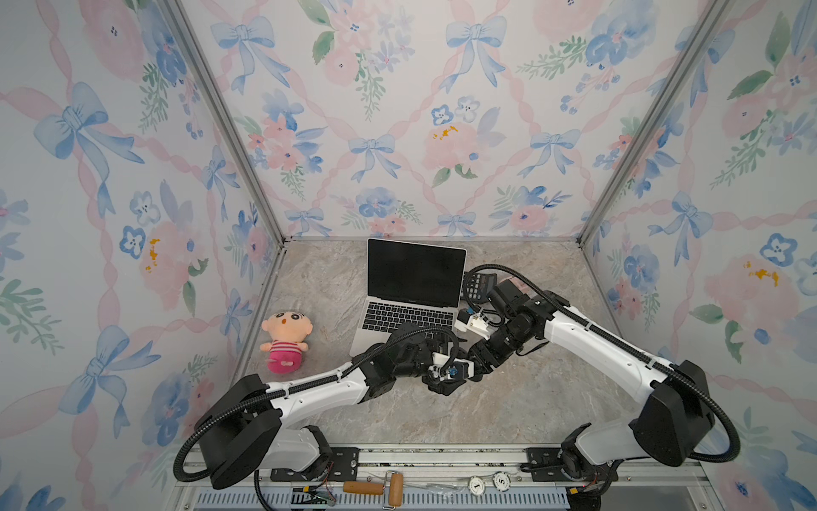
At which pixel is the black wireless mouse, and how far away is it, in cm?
(445, 387), 69.6 cm
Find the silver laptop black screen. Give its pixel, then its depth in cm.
(426, 297), 103.7 cm
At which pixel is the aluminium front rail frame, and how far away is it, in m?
(445, 477), 0.744 m
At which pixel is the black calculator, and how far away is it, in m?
(479, 285), 1.061 m
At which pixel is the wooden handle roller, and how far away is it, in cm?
(393, 483), 71.5 cm
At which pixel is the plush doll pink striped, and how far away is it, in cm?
(288, 331), 89.8 cm
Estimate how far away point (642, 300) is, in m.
0.950
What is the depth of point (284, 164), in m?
1.020
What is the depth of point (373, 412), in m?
0.832
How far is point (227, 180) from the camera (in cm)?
93.0
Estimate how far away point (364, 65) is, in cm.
81.4
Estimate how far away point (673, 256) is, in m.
0.831
